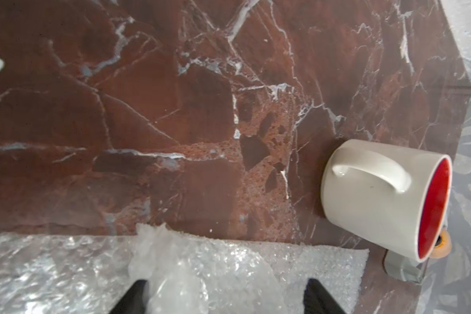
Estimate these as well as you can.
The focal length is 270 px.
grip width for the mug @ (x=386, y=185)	8 centimeters
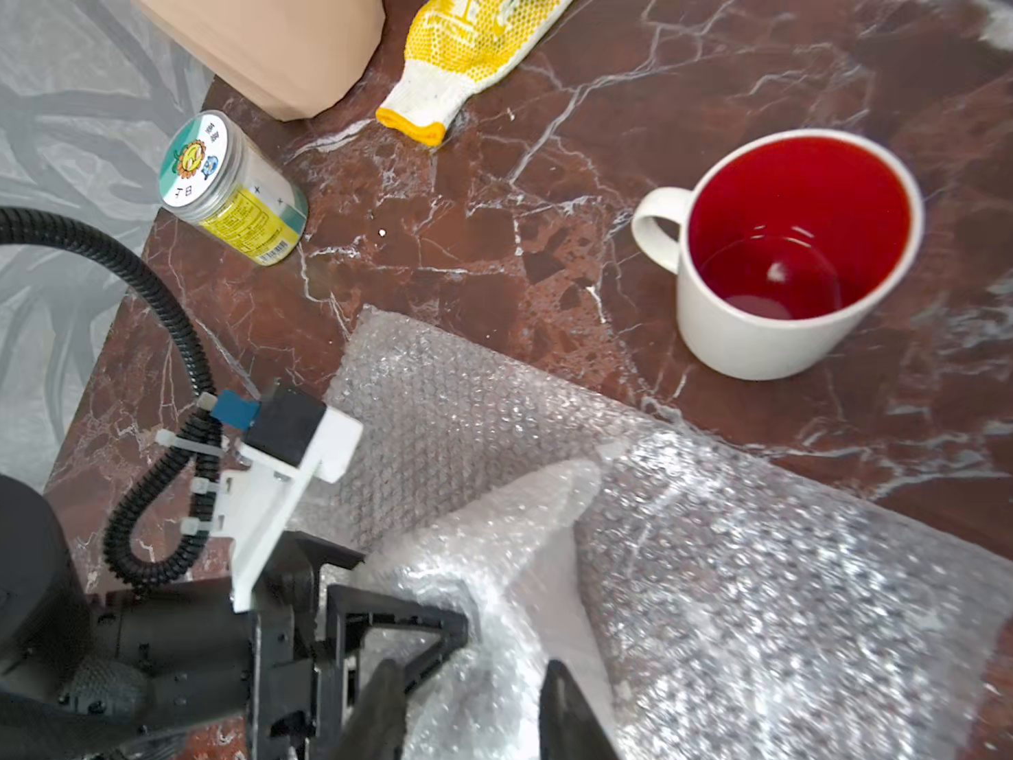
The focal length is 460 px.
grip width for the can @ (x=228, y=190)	8 centimeters
